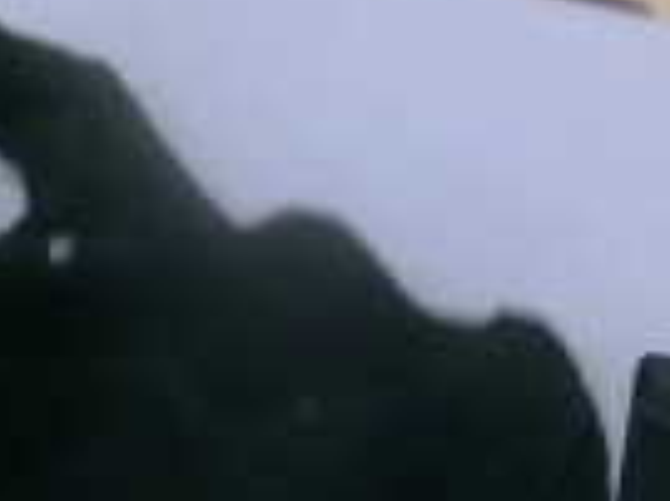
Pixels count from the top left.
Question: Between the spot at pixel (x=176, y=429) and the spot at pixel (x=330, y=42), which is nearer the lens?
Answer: The spot at pixel (x=176, y=429) is the nearer one.

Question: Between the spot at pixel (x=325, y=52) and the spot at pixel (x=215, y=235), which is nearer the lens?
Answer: The spot at pixel (x=215, y=235) is the nearer one.

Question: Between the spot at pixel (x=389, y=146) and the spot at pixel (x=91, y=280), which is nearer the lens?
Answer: The spot at pixel (x=91, y=280) is the nearer one.

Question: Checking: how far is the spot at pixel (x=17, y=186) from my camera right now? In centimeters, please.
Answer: Its depth is about 26.7cm.

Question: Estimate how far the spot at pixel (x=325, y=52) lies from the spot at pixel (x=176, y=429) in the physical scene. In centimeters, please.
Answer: It's about 13.8cm.

